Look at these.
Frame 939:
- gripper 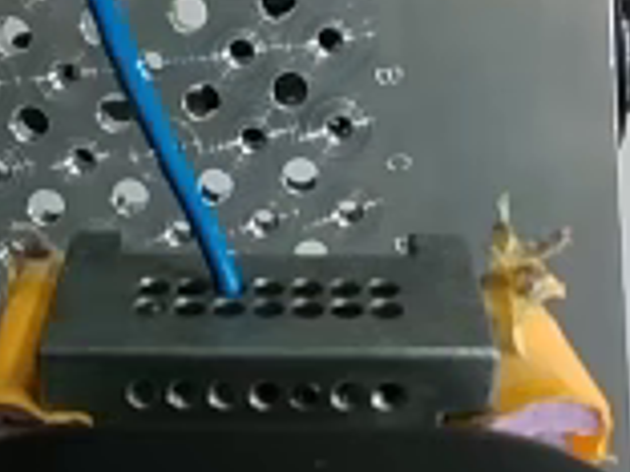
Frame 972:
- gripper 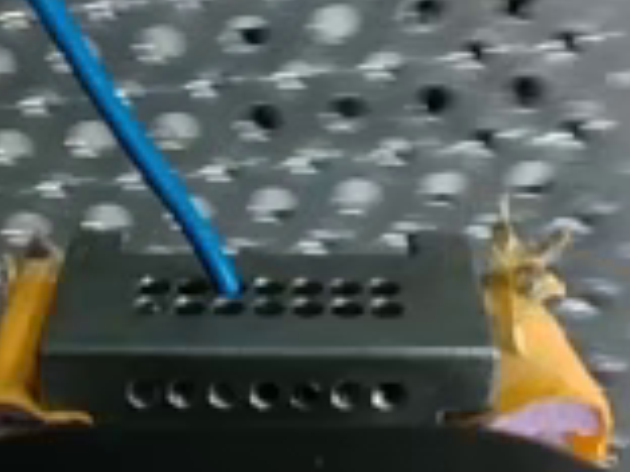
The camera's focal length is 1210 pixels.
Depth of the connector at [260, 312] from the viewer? 12.6 cm
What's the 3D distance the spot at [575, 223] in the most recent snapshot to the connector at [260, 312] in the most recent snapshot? 17.0 cm
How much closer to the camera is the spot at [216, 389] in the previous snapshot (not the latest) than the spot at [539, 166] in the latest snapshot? 16.0 cm
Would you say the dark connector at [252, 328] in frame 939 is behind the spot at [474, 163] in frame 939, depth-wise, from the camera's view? no
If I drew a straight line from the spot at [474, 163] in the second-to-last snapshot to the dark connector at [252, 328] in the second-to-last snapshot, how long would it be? 16.7 cm
